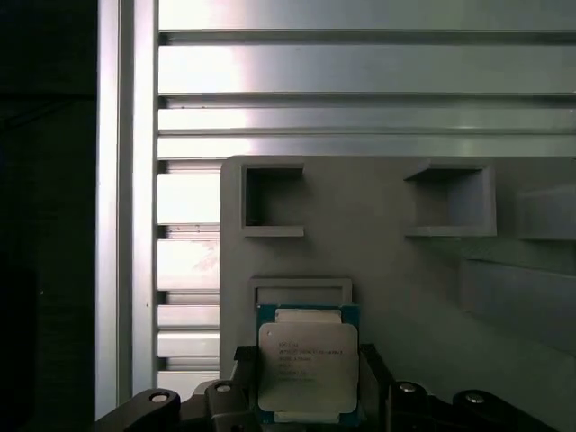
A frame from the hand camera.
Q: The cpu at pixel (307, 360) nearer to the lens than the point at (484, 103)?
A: Yes.
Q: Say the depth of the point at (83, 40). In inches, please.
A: ~41.5in.
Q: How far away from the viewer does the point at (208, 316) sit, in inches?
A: ~8.5in.
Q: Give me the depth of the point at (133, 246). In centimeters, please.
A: ~21.7cm.
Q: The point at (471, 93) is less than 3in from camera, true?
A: No.
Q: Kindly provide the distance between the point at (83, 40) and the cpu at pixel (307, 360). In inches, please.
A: ~49.0in.
